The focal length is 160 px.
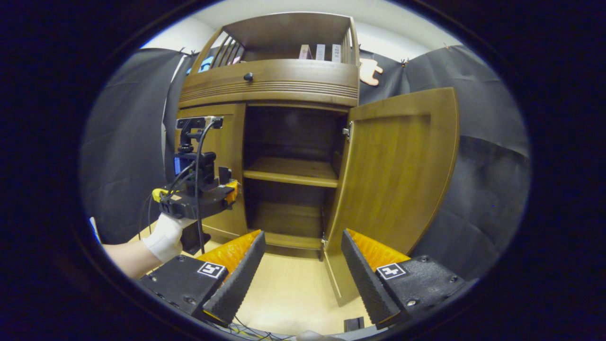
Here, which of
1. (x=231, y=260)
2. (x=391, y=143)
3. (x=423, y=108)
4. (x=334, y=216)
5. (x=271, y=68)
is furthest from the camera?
(x=334, y=216)

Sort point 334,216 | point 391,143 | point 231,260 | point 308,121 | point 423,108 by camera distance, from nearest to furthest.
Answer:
point 231,260, point 423,108, point 391,143, point 334,216, point 308,121

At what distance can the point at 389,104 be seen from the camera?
0.535 feet

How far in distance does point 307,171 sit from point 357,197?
196 mm

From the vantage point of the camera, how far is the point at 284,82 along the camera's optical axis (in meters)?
0.281

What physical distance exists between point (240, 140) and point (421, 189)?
1.161 ft

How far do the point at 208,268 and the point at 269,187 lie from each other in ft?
2.022

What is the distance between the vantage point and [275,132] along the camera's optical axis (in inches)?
23.50

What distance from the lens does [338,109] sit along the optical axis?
0.306m

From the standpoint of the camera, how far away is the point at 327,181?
1.194 feet

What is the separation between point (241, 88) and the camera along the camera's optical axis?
28.3cm

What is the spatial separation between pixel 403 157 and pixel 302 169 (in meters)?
0.319

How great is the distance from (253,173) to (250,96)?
21.7cm

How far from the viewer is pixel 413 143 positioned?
131 millimetres

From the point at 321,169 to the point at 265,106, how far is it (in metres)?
0.260

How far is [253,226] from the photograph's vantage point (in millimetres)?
501

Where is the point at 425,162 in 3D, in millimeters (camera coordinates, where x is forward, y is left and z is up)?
(114, -120, 13)

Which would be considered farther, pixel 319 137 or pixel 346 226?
pixel 319 137

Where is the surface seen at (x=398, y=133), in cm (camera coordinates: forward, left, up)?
(15.6, -11.8, 5.8)

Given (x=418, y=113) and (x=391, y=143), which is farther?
(x=391, y=143)

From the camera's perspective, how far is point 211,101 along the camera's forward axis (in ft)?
0.951

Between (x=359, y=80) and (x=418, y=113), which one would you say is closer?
(x=418, y=113)

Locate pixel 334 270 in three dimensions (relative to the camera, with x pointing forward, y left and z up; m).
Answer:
(0.306, -0.078, -0.277)
